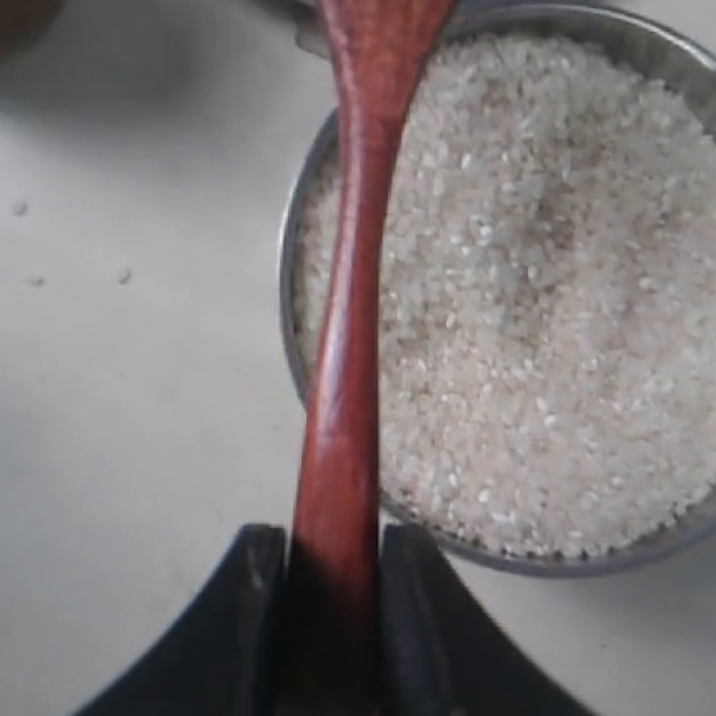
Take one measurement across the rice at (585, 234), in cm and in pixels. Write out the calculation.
True size ≈ 12.8 cm
Opposite edges: (576, 557), (591, 49)
Apparent size = √((591 - 576)² + (557 - 49)²) = 508 px
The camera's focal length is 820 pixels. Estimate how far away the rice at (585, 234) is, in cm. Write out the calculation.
Depth = focal length · true size / apparent size = 820 · 12.8 / 508 = 20.7 cm
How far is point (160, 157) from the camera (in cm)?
25.9
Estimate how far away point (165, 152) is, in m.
0.259
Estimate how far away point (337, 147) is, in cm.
20.1
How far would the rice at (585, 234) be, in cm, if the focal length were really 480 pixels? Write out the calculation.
Depth = focal length · true size / apparent size = 480 · 12.8 / 508 = 12.1 cm
